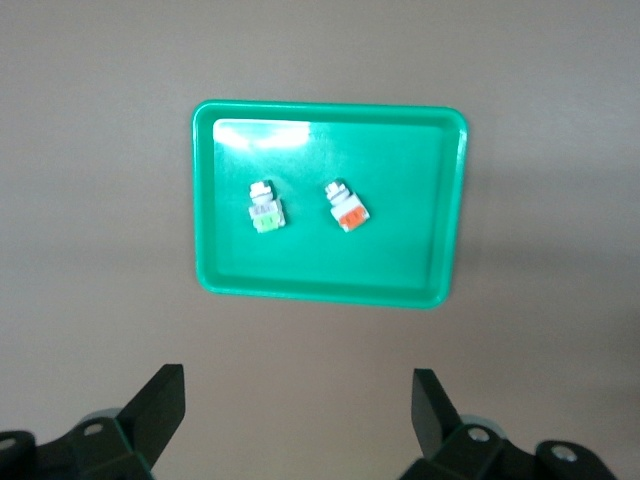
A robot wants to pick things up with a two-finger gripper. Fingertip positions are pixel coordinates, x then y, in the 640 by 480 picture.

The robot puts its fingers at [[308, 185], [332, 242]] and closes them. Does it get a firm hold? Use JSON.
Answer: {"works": false, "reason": "misses"}

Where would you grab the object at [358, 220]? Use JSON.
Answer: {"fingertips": [[326, 214], [363, 190]]}

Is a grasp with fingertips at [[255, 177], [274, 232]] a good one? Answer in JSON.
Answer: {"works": true}

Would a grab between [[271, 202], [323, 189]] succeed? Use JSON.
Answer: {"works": false, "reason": "finger_hits_object"}

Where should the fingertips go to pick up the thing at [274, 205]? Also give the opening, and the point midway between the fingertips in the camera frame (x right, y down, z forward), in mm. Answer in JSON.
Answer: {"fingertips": [[246, 210], [287, 198]], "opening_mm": 58, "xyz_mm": [-74, -52, 511]}

